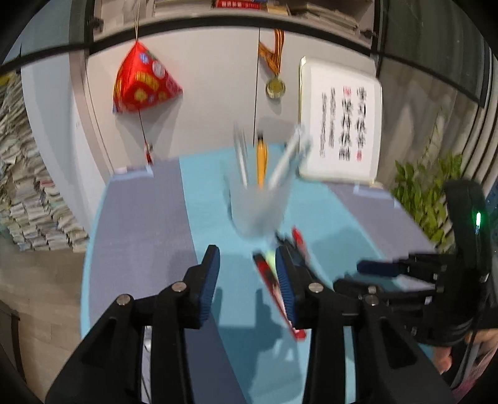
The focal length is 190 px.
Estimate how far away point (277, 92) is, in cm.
53.0
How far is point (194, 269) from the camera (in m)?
0.091
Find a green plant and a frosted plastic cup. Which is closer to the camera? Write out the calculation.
Green plant: pixel (412, 191), depth ≈ 44.7 cm
Frosted plastic cup: pixel (258, 209), depth ≈ 21.3 cm
Comparison: 21.3 < 44.7
Closer to the camera: frosted plastic cup
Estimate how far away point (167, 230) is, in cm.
25.7
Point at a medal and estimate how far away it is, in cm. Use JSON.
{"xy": [275, 87], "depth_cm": 52.0}
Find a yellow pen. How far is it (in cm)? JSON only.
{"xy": [261, 149], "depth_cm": 22.6}
